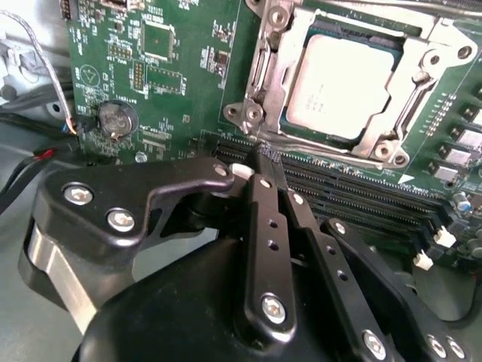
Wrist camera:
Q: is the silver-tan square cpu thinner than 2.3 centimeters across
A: nope
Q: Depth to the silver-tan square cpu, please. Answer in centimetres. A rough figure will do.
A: 14
